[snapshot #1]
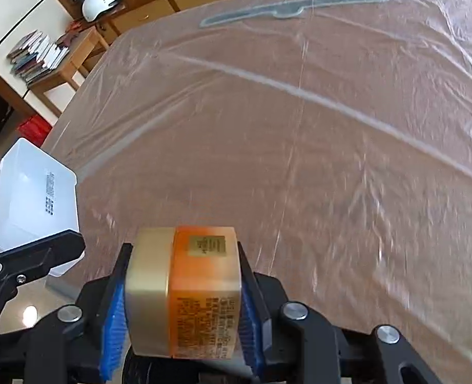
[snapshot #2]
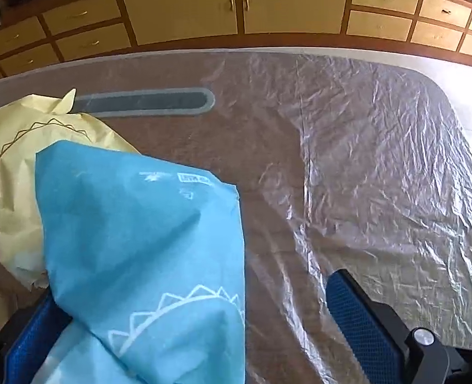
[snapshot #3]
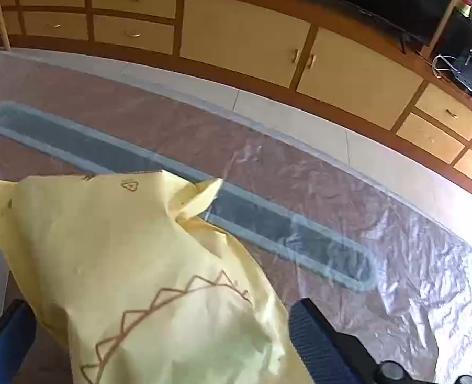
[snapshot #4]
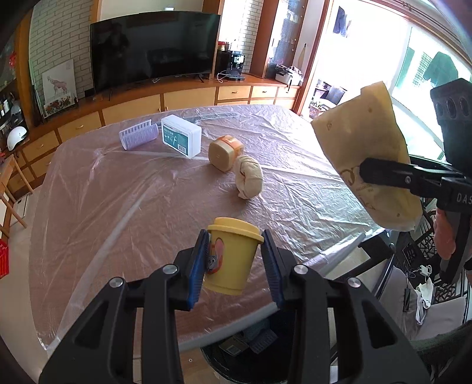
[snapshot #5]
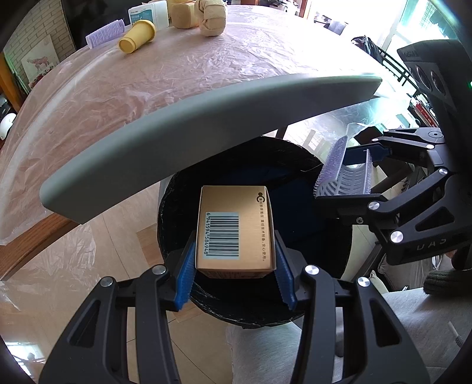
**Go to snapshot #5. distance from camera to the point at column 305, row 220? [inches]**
9.6

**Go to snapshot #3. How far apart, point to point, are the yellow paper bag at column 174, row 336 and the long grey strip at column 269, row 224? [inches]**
4.1

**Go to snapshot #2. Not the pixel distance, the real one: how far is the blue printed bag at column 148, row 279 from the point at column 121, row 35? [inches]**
64.9

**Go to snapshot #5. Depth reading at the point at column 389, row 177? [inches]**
21.3

